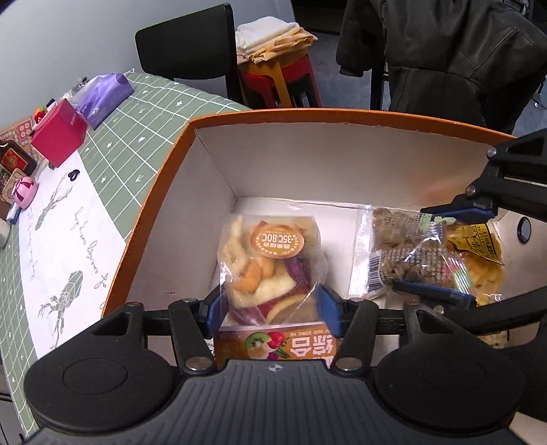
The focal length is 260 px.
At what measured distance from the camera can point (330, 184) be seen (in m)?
0.215

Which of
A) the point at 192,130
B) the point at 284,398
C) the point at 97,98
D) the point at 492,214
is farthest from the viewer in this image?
the point at 97,98

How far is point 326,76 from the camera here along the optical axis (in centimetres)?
147.6

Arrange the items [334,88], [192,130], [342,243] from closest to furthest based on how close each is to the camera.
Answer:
[192,130], [342,243], [334,88]

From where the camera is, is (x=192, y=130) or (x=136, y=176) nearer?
(x=192, y=130)

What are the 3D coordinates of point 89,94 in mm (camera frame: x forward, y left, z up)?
(444, 465, 337)

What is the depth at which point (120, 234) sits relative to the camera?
0.298m

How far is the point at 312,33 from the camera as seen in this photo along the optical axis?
191.9 centimetres

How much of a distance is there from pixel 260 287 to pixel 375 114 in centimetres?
12.2

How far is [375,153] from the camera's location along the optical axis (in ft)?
0.540

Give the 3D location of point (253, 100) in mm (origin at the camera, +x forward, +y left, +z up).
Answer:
(916, 86, 511)

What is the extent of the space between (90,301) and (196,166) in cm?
24.3

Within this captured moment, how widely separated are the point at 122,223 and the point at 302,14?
297.6 centimetres

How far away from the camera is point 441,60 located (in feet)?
1.083

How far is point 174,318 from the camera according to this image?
8.5cm

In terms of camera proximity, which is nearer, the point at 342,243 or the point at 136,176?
the point at 342,243

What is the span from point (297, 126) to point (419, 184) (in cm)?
10.8

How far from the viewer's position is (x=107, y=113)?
1.614 ft

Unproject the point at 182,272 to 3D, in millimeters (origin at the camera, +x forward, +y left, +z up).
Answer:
(189, 73, -34)

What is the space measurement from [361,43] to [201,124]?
2.041ft

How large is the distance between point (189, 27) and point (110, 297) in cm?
60.1

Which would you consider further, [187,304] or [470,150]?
[470,150]

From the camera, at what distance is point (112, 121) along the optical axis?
47.4cm
